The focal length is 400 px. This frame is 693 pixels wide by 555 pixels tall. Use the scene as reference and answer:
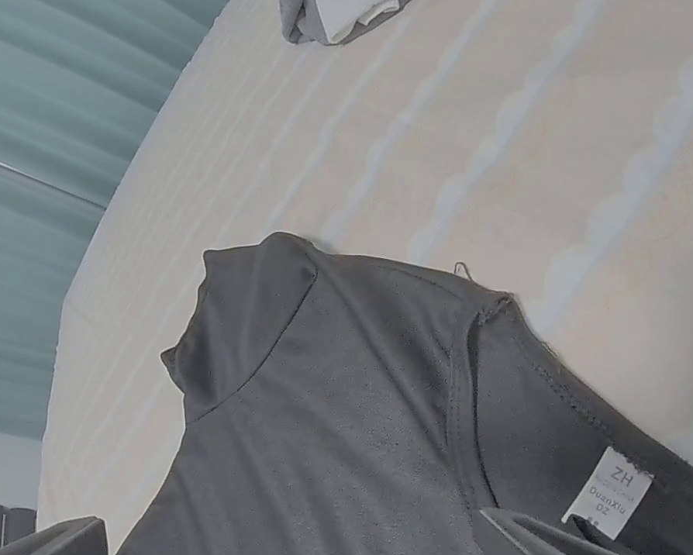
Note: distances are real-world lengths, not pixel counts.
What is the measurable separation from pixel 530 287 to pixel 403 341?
67mm

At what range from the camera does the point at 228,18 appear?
94.3cm

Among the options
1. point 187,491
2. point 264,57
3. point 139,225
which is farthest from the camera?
point 139,225

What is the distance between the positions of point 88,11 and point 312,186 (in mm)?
1371

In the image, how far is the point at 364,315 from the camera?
0.222 m

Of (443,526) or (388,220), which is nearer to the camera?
(443,526)

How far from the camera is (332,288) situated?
0.251 m

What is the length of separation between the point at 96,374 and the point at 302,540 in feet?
1.998

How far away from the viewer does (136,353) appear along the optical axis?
49.5cm

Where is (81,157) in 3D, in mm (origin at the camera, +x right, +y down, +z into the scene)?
(-981, -481, 1291)

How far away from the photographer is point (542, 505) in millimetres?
133

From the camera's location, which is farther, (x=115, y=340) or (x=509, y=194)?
(x=115, y=340)

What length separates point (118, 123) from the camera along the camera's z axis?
1.298 meters

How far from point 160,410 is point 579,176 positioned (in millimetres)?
415

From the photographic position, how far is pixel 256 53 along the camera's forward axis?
1.949 feet

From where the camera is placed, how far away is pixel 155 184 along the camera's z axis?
30.53 inches

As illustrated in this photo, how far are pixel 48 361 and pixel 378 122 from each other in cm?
215.7

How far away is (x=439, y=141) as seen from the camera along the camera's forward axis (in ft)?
0.804

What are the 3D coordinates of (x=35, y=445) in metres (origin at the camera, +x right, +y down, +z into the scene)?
(-1.931, 1.028, 1.896)

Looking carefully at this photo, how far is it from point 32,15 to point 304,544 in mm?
1633

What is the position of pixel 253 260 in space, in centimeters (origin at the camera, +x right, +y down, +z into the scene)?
(-7.7, -1.5, 33.0)

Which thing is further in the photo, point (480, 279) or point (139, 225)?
point (139, 225)

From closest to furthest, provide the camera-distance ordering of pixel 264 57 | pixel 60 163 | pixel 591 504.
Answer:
pixel 591 504 → pixel 264 57 → pixel 60 163
